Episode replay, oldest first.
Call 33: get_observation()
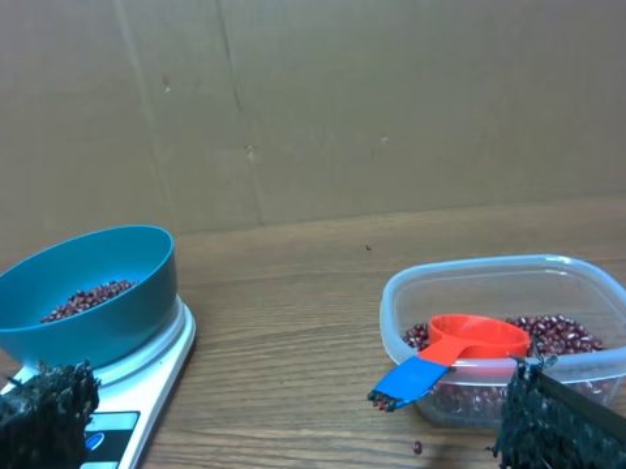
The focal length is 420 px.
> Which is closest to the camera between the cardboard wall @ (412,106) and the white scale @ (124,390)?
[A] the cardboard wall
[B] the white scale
B
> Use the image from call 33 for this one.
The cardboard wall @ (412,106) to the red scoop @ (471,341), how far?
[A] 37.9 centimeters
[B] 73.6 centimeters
A
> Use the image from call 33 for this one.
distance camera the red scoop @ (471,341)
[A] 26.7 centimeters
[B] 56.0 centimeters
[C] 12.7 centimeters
A
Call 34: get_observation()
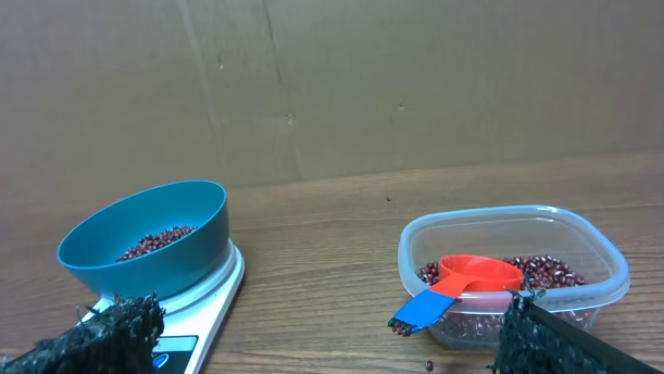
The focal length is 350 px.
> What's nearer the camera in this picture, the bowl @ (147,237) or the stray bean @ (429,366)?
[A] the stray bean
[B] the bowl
A
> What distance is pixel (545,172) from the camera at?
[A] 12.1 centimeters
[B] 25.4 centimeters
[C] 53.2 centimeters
C
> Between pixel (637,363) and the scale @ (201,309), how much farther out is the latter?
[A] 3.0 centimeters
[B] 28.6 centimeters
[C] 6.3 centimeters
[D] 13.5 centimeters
B
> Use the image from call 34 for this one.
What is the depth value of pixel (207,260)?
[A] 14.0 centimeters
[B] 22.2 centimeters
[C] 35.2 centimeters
C
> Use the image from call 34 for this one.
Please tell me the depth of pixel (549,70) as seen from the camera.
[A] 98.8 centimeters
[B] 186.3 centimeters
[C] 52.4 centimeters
C
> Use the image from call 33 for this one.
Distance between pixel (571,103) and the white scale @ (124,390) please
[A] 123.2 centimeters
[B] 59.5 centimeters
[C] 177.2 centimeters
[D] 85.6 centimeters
B
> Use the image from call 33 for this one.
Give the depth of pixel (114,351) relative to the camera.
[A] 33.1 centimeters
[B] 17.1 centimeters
A
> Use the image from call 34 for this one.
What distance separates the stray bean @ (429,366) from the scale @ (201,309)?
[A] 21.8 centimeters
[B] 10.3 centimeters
A
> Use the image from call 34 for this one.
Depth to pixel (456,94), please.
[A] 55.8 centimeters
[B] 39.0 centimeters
A
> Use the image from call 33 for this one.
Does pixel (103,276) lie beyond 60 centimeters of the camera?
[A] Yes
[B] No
B
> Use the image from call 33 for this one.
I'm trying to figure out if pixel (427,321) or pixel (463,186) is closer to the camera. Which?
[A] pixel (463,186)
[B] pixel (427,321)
B
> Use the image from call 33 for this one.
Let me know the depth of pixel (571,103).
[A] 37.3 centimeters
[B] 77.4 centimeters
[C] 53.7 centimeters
C
